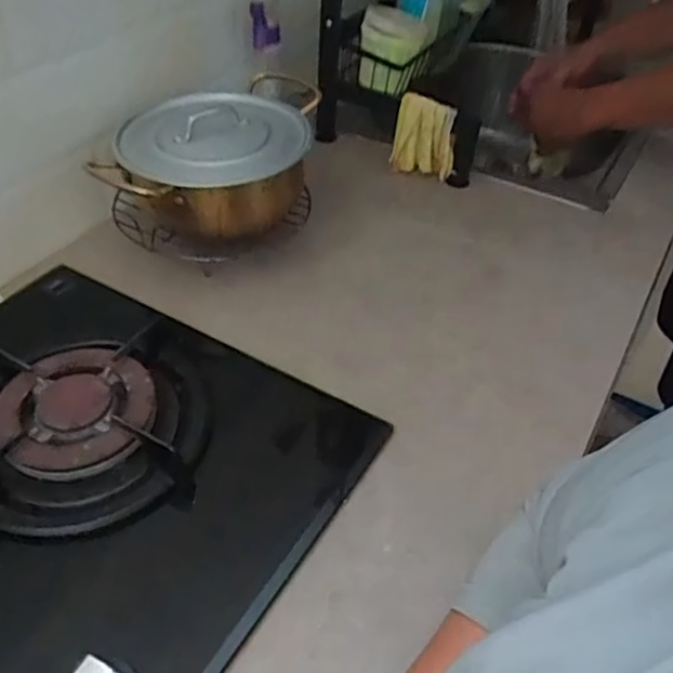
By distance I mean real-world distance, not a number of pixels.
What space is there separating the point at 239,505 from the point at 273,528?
35 millimetres

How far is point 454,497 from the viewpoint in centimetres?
53.8

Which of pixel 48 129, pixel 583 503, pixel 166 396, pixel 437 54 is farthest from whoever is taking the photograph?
pixel 437 54

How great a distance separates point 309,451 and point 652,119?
690 mm

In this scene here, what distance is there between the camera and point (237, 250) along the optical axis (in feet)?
2.334

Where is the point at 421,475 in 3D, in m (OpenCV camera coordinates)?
(0.070, 0.115, 0.548)

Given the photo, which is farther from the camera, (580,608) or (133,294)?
(133,294)

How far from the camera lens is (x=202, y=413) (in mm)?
585

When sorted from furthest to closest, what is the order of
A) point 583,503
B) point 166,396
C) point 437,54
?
point 437,54
point 166,396
point 583,503

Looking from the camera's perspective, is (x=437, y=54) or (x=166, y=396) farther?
(x=437, y=54)

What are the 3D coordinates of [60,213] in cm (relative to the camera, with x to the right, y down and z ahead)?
(-29.0, -12.9, 69.4)

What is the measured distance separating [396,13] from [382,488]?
651mm

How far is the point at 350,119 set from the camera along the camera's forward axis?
3.082ft

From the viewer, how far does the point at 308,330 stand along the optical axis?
678mm

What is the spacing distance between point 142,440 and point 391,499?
0.204 m

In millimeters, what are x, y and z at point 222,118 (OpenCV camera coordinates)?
(-121, -231, 700)

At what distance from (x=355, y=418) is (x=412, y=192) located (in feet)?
1.268

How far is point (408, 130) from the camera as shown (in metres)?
0.842

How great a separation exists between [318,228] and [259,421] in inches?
10.60

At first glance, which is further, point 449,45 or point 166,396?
point 449,45

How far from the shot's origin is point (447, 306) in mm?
731

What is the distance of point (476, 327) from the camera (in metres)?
0.707

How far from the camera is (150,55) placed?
2.934 feet
